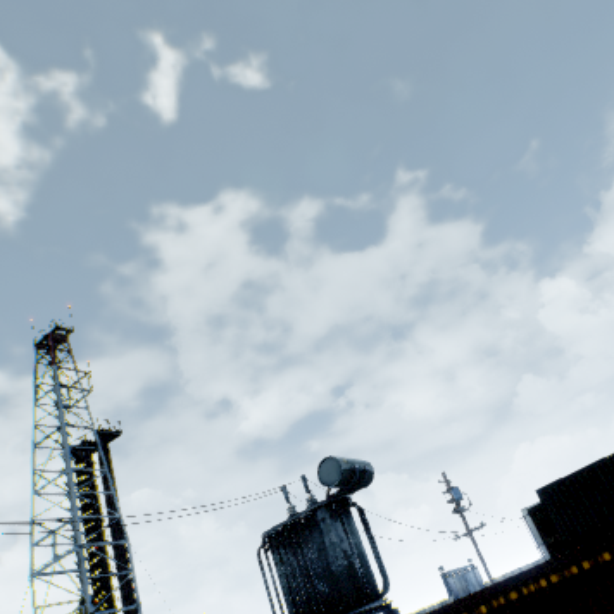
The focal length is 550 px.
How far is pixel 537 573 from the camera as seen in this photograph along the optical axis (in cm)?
1333

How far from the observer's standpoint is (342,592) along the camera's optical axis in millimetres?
13307

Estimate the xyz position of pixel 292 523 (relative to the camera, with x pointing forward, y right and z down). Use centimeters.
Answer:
(1426, -30, 599)

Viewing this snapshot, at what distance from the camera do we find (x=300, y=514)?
14.5 meters

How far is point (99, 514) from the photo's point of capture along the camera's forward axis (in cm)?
4591

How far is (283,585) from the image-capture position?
1438 centimetres

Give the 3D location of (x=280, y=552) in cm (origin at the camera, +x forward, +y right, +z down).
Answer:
(1411, -62, 671)

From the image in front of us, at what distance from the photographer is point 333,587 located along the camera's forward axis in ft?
44.2

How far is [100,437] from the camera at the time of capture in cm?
4788

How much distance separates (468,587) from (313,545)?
208 ft

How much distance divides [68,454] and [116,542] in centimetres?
770

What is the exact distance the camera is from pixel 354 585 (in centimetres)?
1324

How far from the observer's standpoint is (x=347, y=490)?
47.4 feet

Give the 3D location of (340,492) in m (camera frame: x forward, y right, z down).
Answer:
(14.51, 1.00, 5.29)
